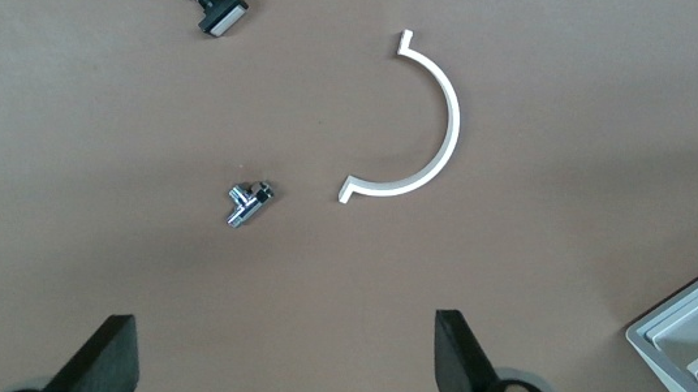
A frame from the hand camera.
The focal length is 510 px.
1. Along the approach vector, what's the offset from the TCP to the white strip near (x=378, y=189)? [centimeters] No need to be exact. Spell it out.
thirty-eight centimetres
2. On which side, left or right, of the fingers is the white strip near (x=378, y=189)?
right
